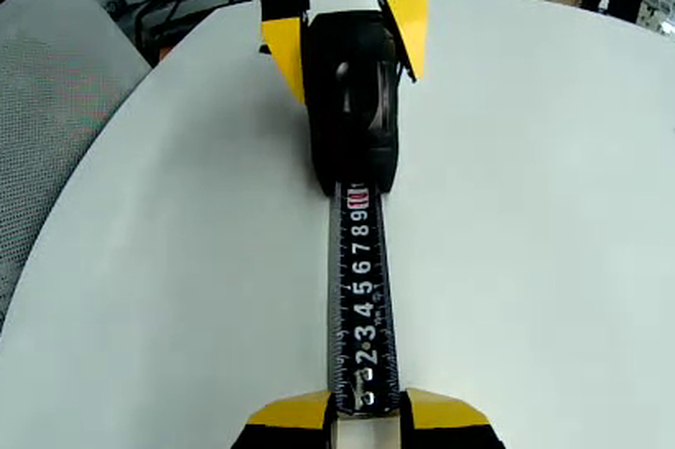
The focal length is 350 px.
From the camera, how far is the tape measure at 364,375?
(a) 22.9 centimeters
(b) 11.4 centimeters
b
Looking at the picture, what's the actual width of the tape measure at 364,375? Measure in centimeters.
2.4 centimeters
